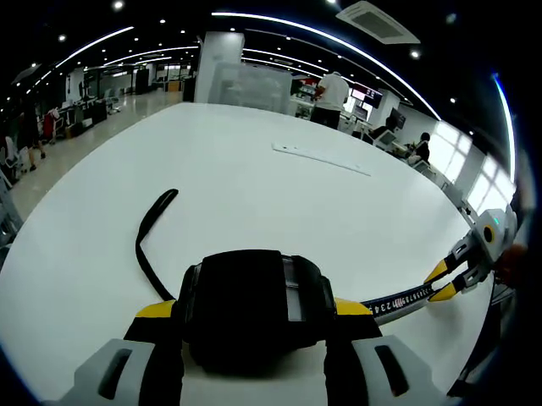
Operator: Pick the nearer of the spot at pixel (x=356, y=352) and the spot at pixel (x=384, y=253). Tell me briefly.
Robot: Looks like the spot at pixel (x=356, y=352).
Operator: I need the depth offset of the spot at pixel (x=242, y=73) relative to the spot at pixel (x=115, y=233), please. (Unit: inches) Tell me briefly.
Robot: My estimate is 25.0 inches.
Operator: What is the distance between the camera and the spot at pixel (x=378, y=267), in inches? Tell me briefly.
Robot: The spot at pixel (x=378, y=267) sits about 7.1 inches away.
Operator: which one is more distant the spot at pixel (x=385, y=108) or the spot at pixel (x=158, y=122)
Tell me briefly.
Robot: The spot at pixel (x=385, y=108) lies farther out.
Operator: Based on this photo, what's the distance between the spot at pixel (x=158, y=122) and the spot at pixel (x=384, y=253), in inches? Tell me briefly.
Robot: About 24.8 inches.
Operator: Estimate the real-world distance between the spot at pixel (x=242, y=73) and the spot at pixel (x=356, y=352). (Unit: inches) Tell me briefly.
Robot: Roughly 44.9 inches in a straight line.
